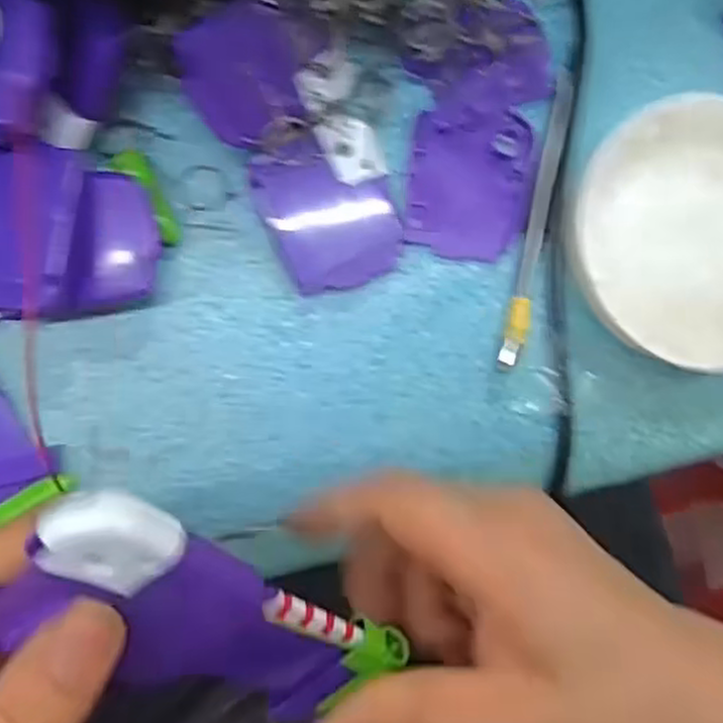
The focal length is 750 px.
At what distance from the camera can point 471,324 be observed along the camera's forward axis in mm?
301

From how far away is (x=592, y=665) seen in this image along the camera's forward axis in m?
0.21

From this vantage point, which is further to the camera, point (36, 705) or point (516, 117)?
point (516, 117)

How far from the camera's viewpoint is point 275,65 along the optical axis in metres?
0.27

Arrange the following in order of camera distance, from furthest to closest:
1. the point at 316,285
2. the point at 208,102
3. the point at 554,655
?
1. the point at 316,285
2. the point at 208,102
3. the point at 554,655

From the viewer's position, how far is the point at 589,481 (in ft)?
1.02

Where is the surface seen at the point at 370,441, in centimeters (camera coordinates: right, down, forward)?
(0.4, 3.0, 30.5)

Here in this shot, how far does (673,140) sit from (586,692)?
0.20 metres

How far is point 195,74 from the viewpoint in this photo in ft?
0.84

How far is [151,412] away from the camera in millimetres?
296

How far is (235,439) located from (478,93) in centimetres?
17.0

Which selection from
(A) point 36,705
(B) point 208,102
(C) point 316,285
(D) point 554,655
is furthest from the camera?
(C) point 316,285

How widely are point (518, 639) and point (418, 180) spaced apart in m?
0.17

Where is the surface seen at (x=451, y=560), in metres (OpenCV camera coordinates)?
(0.027, 0.056, 0.221)

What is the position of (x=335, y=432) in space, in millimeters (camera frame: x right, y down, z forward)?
(-9, 27, 306)

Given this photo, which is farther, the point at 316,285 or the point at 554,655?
the point at 316,285

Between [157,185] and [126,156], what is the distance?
15 millimetres

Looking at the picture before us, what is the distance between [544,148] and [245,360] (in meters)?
0.15

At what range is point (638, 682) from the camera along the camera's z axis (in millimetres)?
213

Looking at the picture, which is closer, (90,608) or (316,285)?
(90,608)

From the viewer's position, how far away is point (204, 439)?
0.980 ft

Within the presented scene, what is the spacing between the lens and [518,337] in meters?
0.29

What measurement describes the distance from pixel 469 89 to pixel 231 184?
104 millimetres
